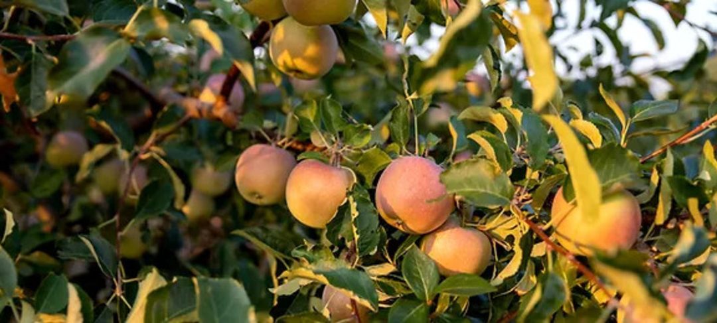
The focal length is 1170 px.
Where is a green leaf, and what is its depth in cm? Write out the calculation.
Location: (87, 62)
Edges: (51, 95), (119, 34)
Apparent size = √((119 - 51)² + (95 - 34)²) = 91 px
True size ≈ 7.4 cm
Distance = focal length · true size / apparent size = 1170 · 7.4 / 91 = 95.1 cm
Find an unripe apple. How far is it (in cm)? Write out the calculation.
Location: (599, 229)
Edges: (554, 227), (641, 221)
Apparent size = √((641 - 554)² + (227 - 221)²) = 87 px
True size ≈ 7.5 cm
Distance = focal length · true size / apparent size = 1170 · 7.5 / 87 = 100.9 cm
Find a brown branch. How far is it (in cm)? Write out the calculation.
Location: (566, 254)
Edges: (522, 217), (609, 292)
Apparent size = √((609 - 522)² + (292 - 217)²) = 115 px
True size ≈ 9.6 cm
Distance = focal length · true size / apparent size = 1170 · 9.6 / 115 = 97.7 cm
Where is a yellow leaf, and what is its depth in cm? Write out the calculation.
Location: (579, 170)
Edges: (557, 116), (597, 217)
Apparent size = √((597 - 557)² + (217 - 116)²) = 109 px
True size ≈ 8.2 cm
Distance = focal length · true size / apparent size = 1170 · 8.2 / 109 = 88.0 cm
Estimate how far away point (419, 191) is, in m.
1.11
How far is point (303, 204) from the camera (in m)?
1.23
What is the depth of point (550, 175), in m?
1.11
